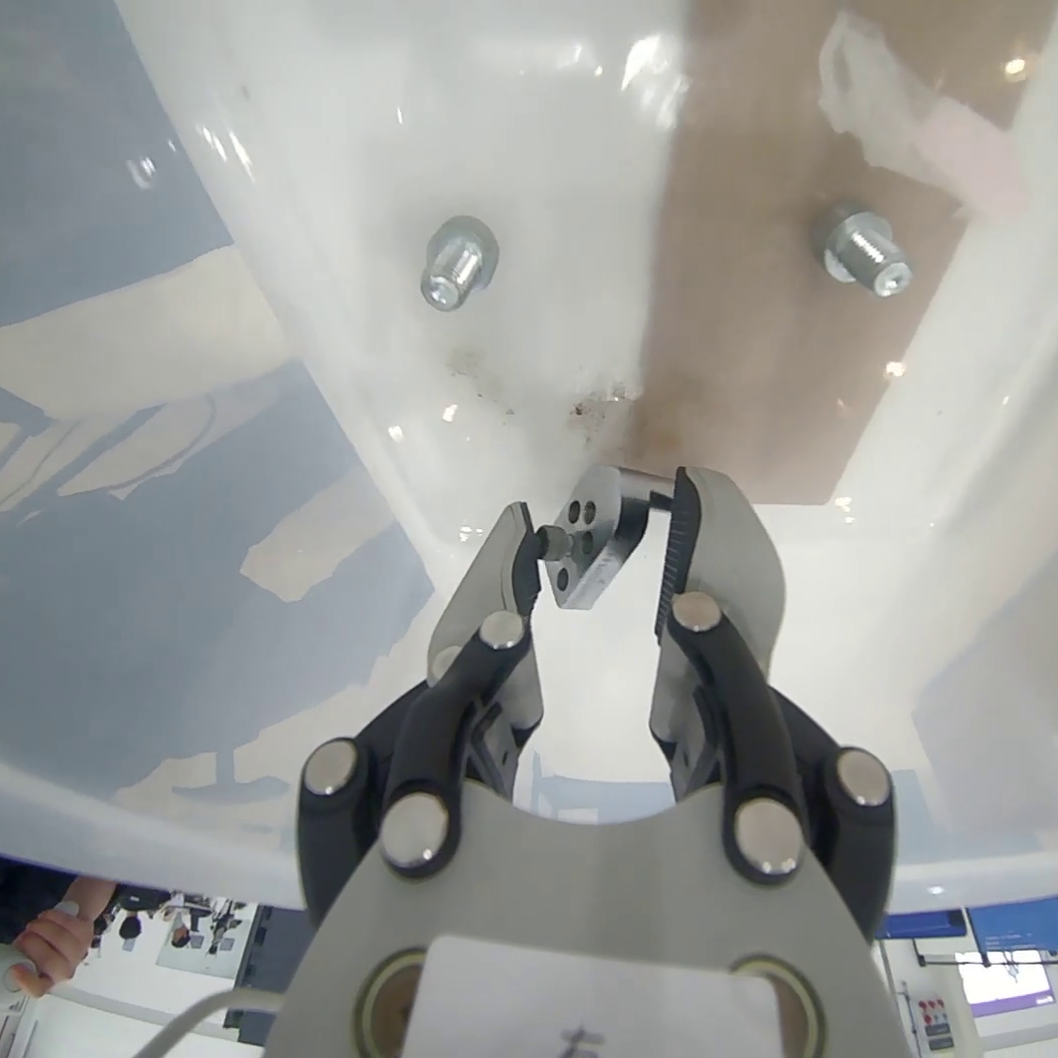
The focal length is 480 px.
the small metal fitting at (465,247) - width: 0.018 m
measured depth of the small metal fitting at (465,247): 0.090 m
